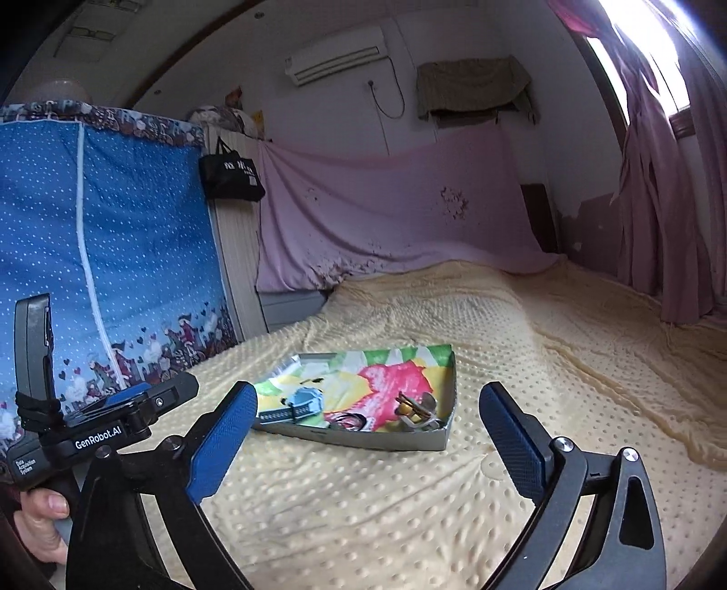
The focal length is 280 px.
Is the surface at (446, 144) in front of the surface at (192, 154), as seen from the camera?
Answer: nope
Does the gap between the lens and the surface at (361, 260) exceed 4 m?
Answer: nope
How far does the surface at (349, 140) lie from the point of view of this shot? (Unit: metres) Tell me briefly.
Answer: Roughly 1.73 m from the viewpoint.
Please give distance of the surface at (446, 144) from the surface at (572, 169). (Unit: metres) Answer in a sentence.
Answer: That's roughly 0.84 m.
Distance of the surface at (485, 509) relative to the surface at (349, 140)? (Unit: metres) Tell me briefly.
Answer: Approximately 2.07 m.
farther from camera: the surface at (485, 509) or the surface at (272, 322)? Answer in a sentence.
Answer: The surface at (272, 322) sits farther back.
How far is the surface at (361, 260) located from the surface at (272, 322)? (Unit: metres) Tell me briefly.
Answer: Looks like 0.68 m.
